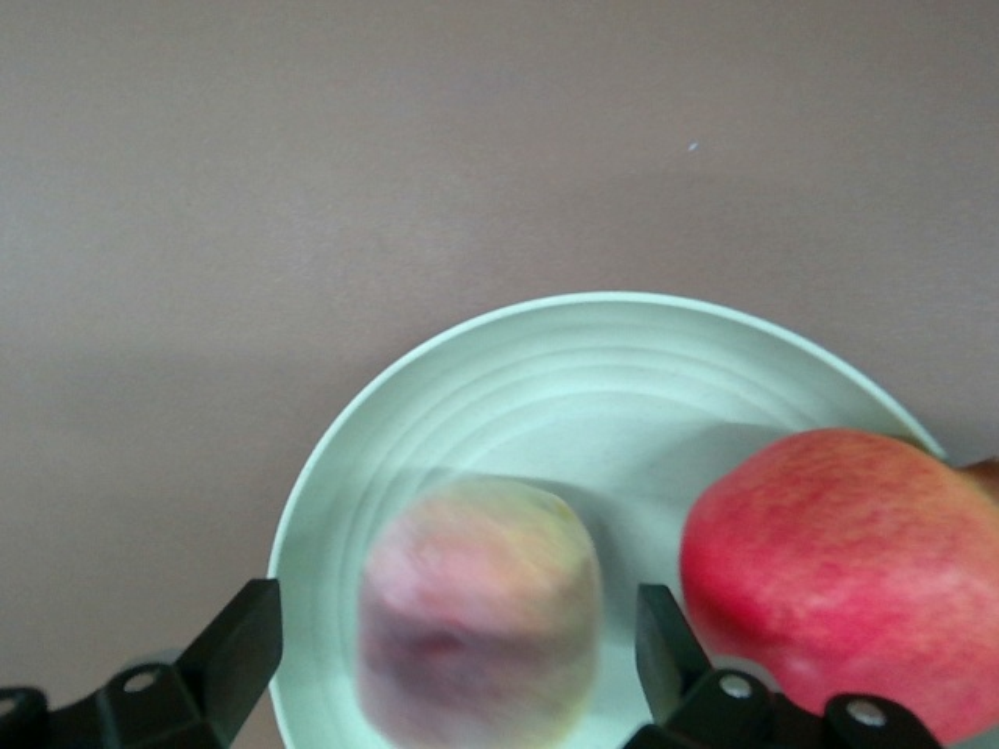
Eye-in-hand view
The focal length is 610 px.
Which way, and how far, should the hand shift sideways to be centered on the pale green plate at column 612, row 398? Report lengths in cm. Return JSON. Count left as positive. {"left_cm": -4.7}
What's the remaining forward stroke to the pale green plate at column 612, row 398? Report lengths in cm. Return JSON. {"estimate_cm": 4.2}
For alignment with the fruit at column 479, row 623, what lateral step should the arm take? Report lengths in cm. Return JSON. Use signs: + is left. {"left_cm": -0.5}
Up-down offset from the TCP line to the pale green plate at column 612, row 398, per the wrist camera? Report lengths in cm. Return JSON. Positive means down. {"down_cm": -4.8}
